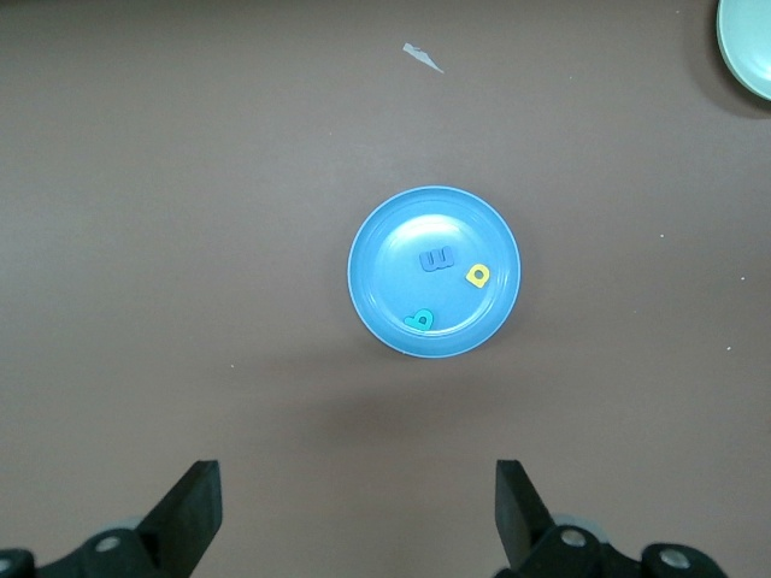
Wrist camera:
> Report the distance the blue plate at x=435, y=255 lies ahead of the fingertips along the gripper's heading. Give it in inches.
15.5 in
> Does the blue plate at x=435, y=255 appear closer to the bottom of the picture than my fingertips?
nope
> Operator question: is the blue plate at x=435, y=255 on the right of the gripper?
yep
